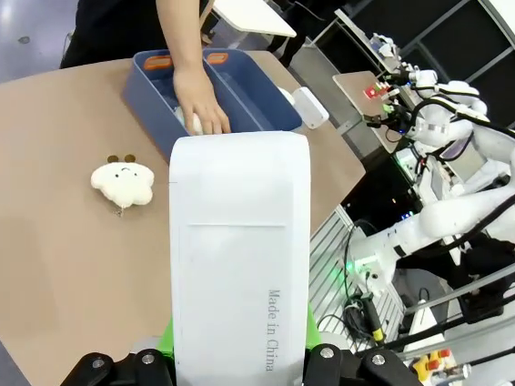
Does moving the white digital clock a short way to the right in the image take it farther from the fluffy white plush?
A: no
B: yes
B
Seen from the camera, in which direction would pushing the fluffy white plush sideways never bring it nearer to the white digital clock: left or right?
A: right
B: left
B
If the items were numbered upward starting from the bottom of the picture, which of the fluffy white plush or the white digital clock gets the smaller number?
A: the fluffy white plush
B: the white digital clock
B
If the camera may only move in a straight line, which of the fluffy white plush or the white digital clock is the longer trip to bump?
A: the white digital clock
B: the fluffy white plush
B
